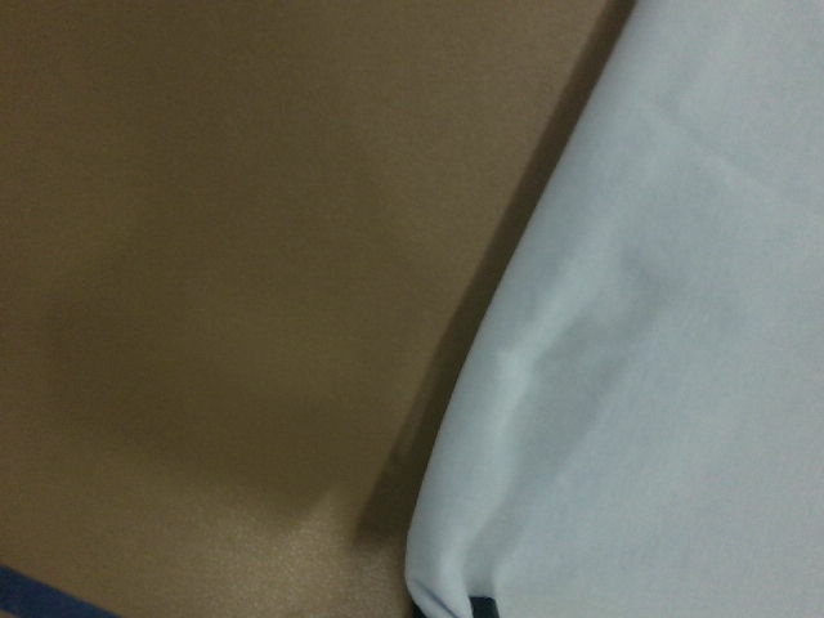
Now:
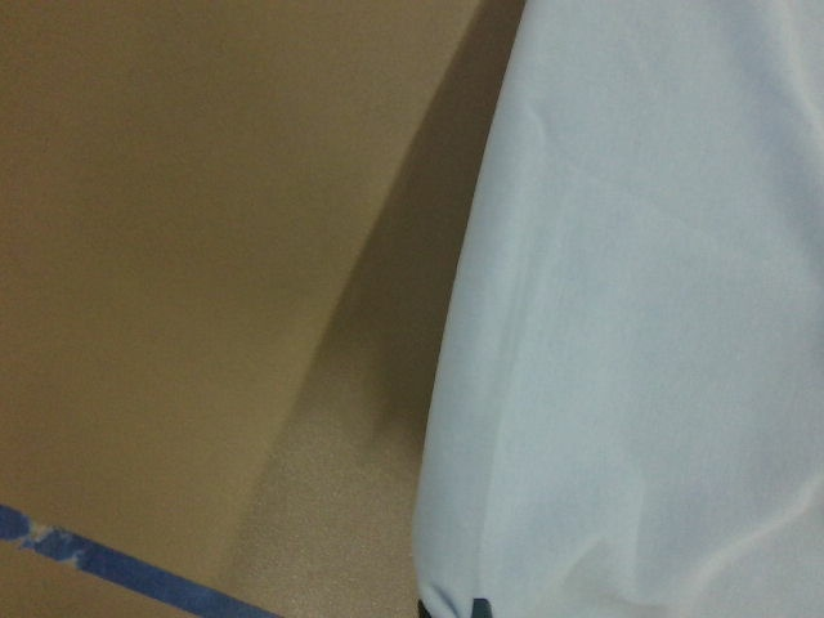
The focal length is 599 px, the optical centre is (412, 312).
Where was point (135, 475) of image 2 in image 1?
[68, 480]
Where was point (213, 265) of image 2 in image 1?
[198, 195]
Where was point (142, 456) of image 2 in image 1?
[79, 454]
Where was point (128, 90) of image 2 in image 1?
out of view
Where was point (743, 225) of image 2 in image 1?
out of view
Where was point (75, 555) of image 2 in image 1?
out of view
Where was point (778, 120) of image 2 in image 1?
out of view
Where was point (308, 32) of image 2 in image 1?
out of view
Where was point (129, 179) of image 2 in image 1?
[84, 55]
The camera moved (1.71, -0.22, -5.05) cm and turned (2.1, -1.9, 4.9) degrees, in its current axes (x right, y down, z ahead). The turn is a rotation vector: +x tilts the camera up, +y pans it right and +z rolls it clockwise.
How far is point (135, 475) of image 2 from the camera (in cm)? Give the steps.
Match in image 1: (68, 480)
Lens distortion: small
With the camera's turn undone = (68, 480) rotated by (-2.1, 1.9, -4.9) degrees = (106, 529)
Parallax in y = 529 - 475 = 54 px
Pixels from centre = 529 - 312 = 217 px
Depth = (focal length × move down - pixels from centre × move ahead) / parallax = (599 × (-0.22) - 217 × (-5.05)) / 54 = (-131.78 - (-1095.85)) / 54 = 964.07 / 54 = 17.9 cm
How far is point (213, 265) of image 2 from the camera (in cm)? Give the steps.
Match in image 1: (198, 195)
Lens distortion: small
With the camera's turn undone = (198, 195) rotated by (-2.1, 1.9, -4.9) degrees = (213, 236)
Parallax in y = 236 - 265 = -29 px
Pixels from centre = 236 - 312 = -76 px
Depth = (focal length × move down - pixels from centre × move ahead) / parallax = (599 × (-0.22) - (-76) × (-5.05)) / (-29) = (-131.78 - 383.8) / (-29) = -515.58 / (-29) = 17.8 cm
